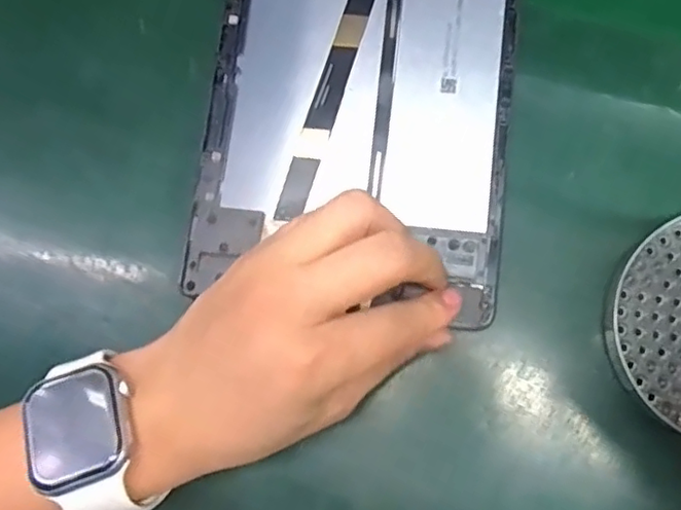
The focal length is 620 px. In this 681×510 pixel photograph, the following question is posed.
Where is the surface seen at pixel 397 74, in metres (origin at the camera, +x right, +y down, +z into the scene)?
(0.030, -0.091, 0.312)

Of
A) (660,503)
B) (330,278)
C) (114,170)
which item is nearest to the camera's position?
(330,278)

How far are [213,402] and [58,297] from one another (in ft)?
0.441

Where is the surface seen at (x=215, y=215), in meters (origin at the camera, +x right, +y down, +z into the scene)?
(-0.058, -0.019, 0.313)

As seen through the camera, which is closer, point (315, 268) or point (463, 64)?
point (315, 268)

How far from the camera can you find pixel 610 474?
29.1cm

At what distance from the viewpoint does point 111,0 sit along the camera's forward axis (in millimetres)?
369

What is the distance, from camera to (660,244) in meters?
0.296

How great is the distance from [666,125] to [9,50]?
36.1 cm

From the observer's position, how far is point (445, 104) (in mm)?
310

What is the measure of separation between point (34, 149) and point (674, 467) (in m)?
0.372

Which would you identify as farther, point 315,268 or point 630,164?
point 630,164

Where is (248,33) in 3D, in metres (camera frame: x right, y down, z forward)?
(-0.045, -0.114, 0.329)

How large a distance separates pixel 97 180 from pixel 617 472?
310mm

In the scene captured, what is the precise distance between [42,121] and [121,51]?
5.7 centimetres

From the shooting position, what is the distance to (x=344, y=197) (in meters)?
0.258

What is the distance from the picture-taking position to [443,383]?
0.314m

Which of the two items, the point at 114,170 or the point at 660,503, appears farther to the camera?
the point at 114,170

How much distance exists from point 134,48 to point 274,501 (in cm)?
25.3

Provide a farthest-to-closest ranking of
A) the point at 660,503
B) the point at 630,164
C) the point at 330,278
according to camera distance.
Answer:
the point at 630,164, the point at 660,503, the point at 330,278

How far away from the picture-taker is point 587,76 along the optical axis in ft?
1.073

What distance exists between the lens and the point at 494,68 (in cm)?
30.8

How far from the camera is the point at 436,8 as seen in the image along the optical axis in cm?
31.6
